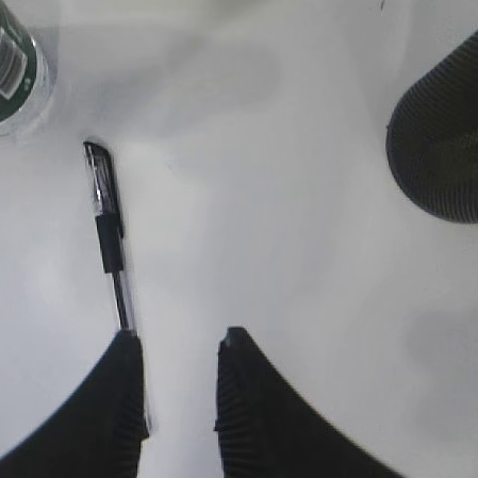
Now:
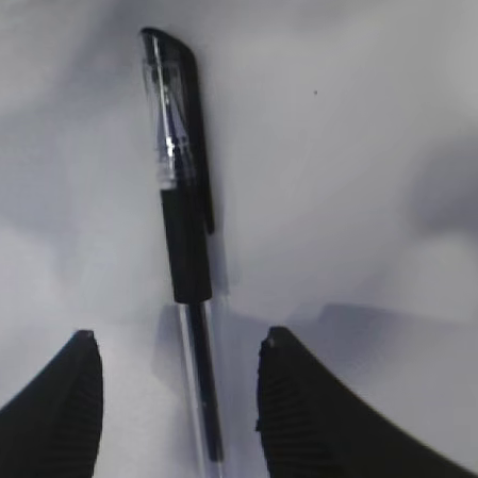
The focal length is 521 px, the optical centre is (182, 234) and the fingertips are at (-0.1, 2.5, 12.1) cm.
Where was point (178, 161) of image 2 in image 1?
[103, 201]
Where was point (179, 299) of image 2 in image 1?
[106, 271]
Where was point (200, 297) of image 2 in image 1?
[117, 268]
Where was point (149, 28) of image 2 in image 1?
[87, 142]
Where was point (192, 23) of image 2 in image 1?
[108, 139]
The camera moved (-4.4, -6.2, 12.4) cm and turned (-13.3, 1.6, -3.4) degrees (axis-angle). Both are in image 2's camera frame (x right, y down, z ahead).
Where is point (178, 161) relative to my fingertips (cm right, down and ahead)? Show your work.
Match in image 1: (103, 201)
Lens distortion: small
Without the rotation = (103, 201) rotated by (13.3, -1.6, 3.4) degrees = (90, 70)
Disparity in y = 70 - 161 = -91 px
Pixels from centre = 70 - 234 = -164 px
Depth = (focal length * move down - pixels from centre * move ahead) / disparity = (521 * (-6.2) - (-164) * 12.4) / (-91) = (-3230.2 - (-2033.6)) / (-91) = -1196.6 / (-91) = 13.1 cm
Right of the camera = (x - centre x) * depth / focal length = (178 - 182) * 13.1 / 521 = -0.1 cm
Down from the camera = (y - centre y) * depth / focal length = (161 - 234) * 13.1 / 521 = -1.8 cm
From the fingertips = (right, down, depth) - fingertips = (-0.1, -1.8, 13.1) - (-0.1, 2.5, 12.1) = (0.0, -4.3, 1.0) cm
Would the fingertips close on that exact spot? no
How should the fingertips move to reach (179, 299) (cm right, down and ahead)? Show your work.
Match in image 1: (106, 271)
Lens distortion: small
Without the rotation = (106, 271) rotated by (13.3, -1.6, 3.4) degrees = (92, 144)
Disparity in y = 144 - 299 = -155 px
Pixels from centre = 144 - 234 = -90 px
Depth = (focal length * move down - pixels from centre * move ahead) / disparity = (521 * (-6.2) - (-90) * 12.4) / (-155) = (-3230.2 - (-1116)) / (-155) = -2114.2 / (-155) = 13.6 cm
Right of the camera = (x - centre x) * depth / focal length = (179 - 182) * 13.6 / 521 = -0.1 cm
Down from the camera = (y - centre y) * depth / focal length = (299 - 234) * 13.6 / 521 = 1.7 cm
From the fingertips = (right, down, depth) - fingertips = (-0.1, 1.7, 13.6) - (-0.1, 2.5, 12.1) = (0.0, -0.8, 1.5) cm
Would the fingertips close on that exact spot? no
